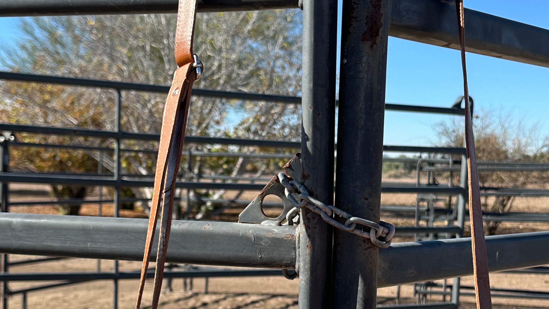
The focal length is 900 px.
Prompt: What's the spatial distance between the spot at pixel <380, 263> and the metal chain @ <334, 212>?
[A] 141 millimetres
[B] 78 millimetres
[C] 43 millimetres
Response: B

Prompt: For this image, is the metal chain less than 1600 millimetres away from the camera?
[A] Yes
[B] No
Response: A

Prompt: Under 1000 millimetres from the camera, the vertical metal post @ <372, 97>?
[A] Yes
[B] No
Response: A

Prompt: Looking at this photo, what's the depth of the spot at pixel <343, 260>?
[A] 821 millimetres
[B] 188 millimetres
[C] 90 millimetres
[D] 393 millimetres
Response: A

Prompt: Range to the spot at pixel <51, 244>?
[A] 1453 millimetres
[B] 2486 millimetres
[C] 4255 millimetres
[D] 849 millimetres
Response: D

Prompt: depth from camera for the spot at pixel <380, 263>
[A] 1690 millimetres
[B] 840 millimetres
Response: B

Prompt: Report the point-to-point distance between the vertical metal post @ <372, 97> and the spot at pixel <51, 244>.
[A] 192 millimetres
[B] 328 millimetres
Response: B

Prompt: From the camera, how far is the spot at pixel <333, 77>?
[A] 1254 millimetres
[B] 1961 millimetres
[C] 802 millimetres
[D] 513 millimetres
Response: C

